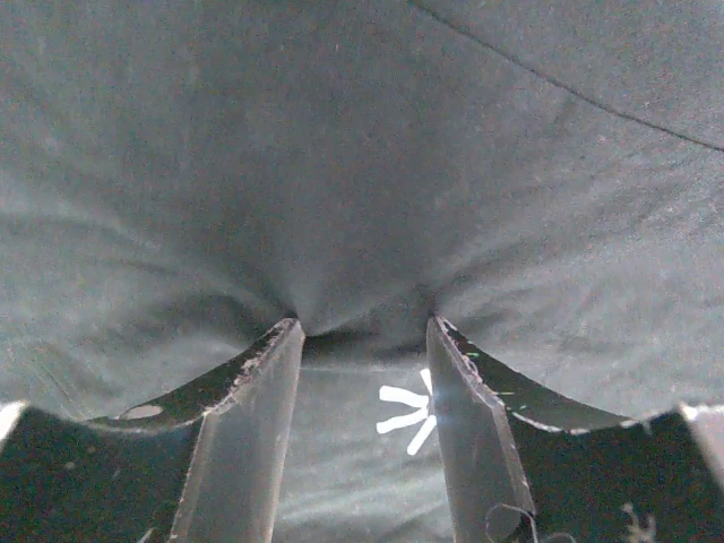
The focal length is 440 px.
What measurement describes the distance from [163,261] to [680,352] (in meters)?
0.179

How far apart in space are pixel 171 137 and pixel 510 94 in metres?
0.088

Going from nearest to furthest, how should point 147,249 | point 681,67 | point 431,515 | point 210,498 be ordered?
1. point 210,498
2. point 681,67
3. point 147,249
4. point 431,515

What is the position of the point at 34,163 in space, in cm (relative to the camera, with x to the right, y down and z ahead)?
(-8.5, -2.9, 11.2)

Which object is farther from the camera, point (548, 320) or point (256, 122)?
point (548, 320)

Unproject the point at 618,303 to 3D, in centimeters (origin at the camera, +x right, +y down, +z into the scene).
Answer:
(8.5, 1.0, 14.8)

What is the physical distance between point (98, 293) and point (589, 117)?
0.155 m

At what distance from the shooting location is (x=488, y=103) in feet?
0.375

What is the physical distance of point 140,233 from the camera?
129 mm

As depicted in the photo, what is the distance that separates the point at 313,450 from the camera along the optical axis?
0.175 meters

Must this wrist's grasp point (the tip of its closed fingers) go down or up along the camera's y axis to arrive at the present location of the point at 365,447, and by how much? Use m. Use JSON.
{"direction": "down", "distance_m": 0.052}

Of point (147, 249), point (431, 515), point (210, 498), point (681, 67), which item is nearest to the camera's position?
point (210, 498)

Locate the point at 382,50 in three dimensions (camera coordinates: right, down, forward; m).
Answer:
(0.004, -0.052, 0.102)

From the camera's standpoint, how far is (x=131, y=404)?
162 mm

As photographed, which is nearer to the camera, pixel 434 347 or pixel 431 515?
pixel 434 347

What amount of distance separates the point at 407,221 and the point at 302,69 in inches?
1.97

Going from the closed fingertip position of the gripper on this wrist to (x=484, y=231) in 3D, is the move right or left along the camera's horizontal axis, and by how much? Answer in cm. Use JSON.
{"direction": "right", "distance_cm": 3.7}

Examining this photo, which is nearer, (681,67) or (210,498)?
(210,498)

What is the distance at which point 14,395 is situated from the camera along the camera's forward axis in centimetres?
15.8

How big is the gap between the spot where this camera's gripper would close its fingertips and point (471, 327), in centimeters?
3.8

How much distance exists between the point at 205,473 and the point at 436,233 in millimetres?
92

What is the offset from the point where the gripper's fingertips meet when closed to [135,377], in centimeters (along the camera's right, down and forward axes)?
(-8.0, 1.9, 0.7)

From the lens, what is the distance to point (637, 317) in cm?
15.0

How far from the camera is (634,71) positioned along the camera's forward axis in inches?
4.35

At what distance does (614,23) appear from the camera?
0.330ft

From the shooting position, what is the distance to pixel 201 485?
6.2cm
